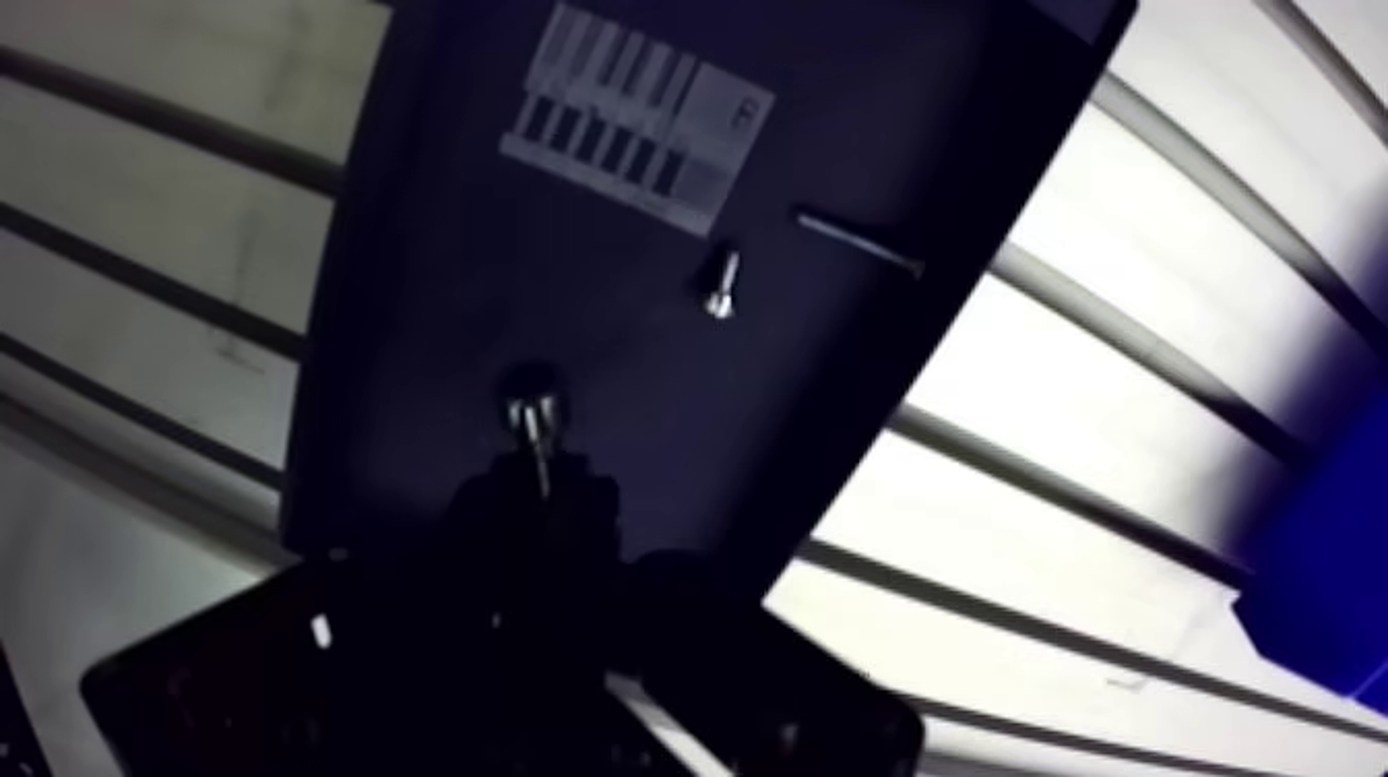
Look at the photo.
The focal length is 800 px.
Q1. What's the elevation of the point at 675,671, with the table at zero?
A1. Its height is 9.2 cm.

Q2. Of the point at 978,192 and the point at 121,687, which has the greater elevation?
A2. It's the point at 121,687.

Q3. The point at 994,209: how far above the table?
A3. Its height is 2.5 cm.

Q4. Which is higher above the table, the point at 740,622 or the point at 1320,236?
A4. It's the point at 740,622.

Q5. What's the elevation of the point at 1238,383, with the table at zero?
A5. Its height is 0.0 cm.

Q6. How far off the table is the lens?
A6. It's 17.6 cm up.

